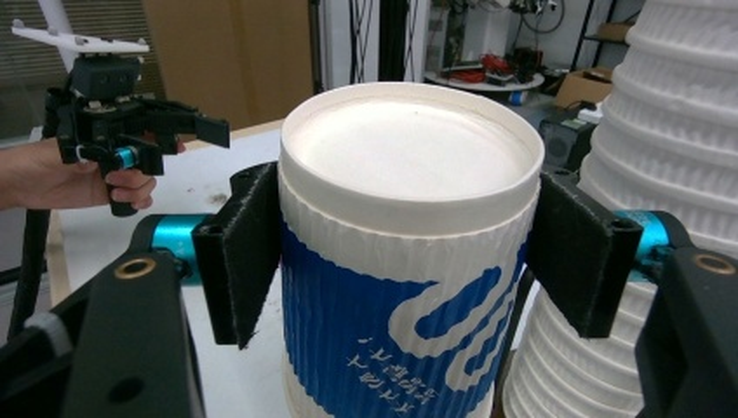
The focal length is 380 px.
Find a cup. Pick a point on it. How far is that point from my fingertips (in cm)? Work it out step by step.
Where the fingertips would meet: pixel (399, 230), depth ≈ 11.2 cm
Cup: pixel (411, 161), depth ≈ 8.2 cm
Forward = object depth − fingertip depth = 8.2 − 11.2 = -3.0 cm
Right of the fingertips ≈ 0.0 cm
Down from the fingertips ≈ -1.7 cm
Distance = √(forward² + right² + down²) = √((-3.0)² + 0.0² + (-1.7)²) = 3.4 cm
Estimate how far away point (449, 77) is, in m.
3.010
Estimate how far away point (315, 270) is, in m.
0.080
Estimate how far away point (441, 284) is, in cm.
7.5
